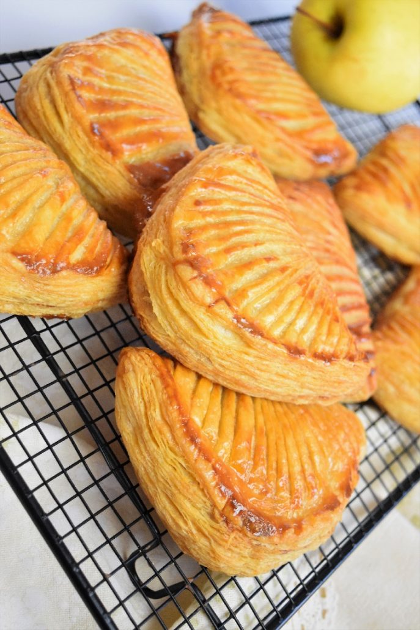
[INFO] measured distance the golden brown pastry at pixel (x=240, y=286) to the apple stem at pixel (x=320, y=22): 20 cm
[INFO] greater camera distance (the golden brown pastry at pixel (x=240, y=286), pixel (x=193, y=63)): pixel (x=193, y=63)
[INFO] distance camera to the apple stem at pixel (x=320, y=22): 46 cm
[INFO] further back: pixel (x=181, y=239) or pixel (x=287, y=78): pixel (x=287, y=78)
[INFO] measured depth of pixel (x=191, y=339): 34 cm
